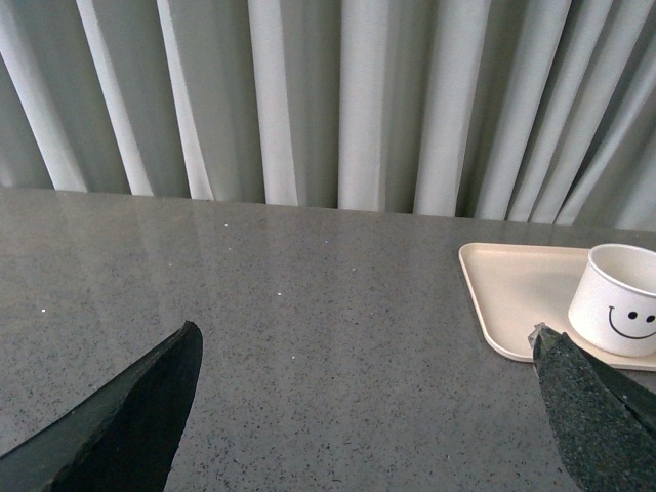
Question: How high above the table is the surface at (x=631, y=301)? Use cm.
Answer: 7.2

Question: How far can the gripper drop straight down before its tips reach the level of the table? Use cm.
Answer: 22.8

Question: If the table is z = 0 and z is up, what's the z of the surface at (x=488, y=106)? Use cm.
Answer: 18.0

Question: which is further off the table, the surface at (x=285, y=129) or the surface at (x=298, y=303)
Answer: surface at (x=285, y=129)

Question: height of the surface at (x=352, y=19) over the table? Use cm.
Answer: 29.3

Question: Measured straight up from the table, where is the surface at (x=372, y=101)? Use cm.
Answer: 18.9

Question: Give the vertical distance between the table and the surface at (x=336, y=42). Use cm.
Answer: 26.3

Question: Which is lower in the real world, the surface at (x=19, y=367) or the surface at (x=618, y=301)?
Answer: surface at (x=19, y=367)

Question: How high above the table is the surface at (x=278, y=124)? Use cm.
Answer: 15.0

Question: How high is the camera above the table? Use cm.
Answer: 29.8

